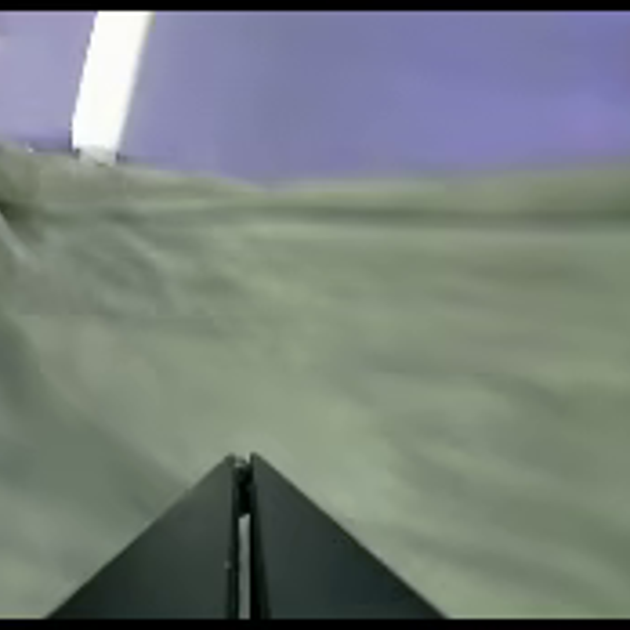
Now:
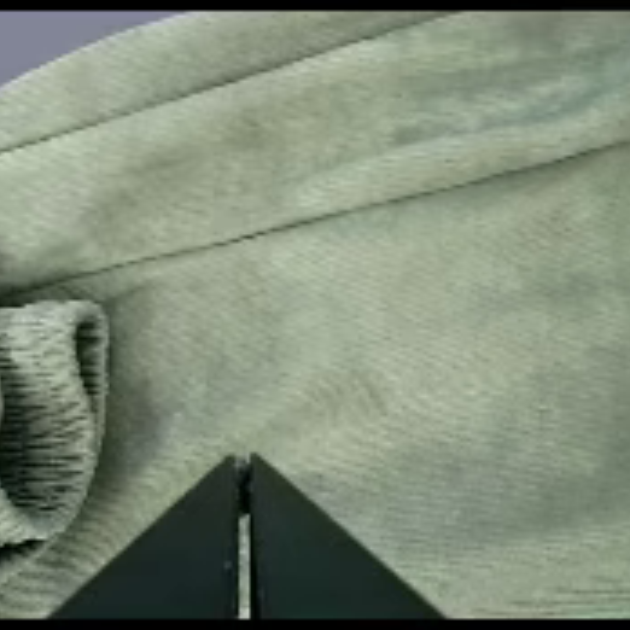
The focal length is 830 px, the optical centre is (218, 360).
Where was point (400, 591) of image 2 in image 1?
on the gripper
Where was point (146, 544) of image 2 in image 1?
on the gripper
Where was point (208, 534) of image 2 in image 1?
on the gripper
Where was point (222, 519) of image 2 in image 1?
on the gripper
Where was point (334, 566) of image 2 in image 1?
on the gripper
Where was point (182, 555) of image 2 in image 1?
on the gripper
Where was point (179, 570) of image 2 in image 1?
on the gripper
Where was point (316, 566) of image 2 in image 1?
on the gripper
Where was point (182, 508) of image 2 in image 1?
on the gripper
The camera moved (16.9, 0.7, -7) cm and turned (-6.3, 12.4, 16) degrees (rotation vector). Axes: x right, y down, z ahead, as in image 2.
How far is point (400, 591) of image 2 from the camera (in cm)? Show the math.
In image 1: it moves with the camera, so can't triangulate
Depth by eye ≈ 11.0 cm
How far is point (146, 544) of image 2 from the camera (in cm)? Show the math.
In image 1: it moves with the camera, so can't triangulate
Depth by eye ≈ 12.4 cm
